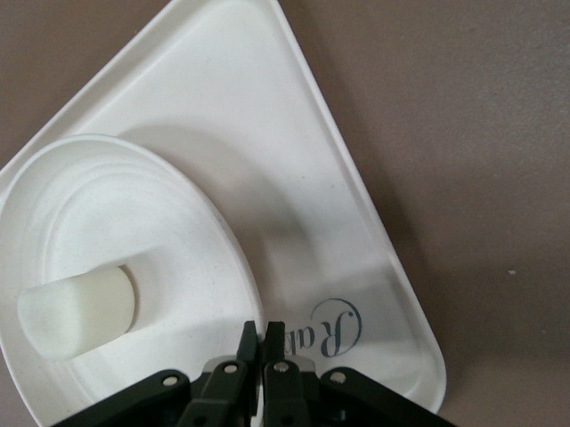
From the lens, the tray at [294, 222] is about 0.17 m away.
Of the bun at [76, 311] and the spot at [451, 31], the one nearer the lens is the spot at [451, 31].
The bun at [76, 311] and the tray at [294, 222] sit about 0.13 m from each other.
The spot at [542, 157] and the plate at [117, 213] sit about 0.21 m from each other.
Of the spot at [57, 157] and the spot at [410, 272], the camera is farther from the spot at [57, 157].
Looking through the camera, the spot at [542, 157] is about 0.12 m away.
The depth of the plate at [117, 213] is 0.20 m.
